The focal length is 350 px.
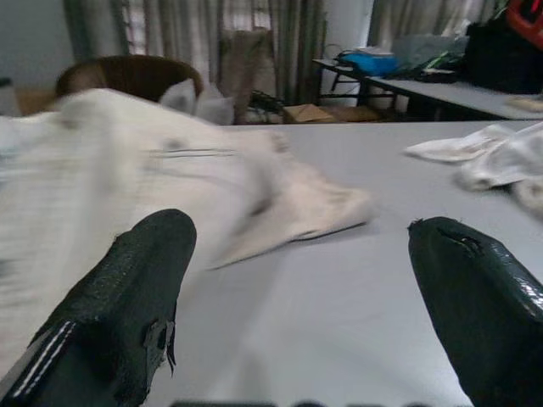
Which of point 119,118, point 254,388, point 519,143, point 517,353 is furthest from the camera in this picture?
point 519,143

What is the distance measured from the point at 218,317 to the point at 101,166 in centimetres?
12.6

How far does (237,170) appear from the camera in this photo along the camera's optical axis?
0.278m

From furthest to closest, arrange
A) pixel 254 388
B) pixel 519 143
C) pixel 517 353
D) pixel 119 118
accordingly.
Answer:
1. pixel 519 143
2. pixel 119 118
3. pixel 254 388
4. pixel 517 353

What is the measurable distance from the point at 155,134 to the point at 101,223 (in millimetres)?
102

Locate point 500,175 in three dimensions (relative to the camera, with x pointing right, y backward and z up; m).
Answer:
(0.304, -0.457, 0.042)

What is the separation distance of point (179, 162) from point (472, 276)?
0.701 feet

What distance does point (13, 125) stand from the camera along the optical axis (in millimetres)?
237

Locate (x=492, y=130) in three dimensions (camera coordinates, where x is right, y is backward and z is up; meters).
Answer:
(0.396, -0.616, 0.138)

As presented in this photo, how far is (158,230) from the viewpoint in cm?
8.2

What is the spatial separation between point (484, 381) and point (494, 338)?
1.1cm

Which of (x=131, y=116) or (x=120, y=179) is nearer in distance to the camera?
(x=120, y=179)

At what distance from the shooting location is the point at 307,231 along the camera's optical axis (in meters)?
0.339

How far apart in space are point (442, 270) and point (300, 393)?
14.8 cm

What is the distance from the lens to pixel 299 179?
443 millimetres

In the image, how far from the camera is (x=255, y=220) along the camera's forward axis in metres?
0.354

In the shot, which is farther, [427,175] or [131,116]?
[427,175]

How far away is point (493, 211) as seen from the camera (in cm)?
40.3

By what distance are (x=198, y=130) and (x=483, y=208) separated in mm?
344

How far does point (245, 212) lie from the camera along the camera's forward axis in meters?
0.283

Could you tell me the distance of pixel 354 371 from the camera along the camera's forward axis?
209 millimetres

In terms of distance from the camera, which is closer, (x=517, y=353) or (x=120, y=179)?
(x=517, y=353)

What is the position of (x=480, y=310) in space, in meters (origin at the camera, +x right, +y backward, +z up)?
(0.042, -0.069, -0.021)
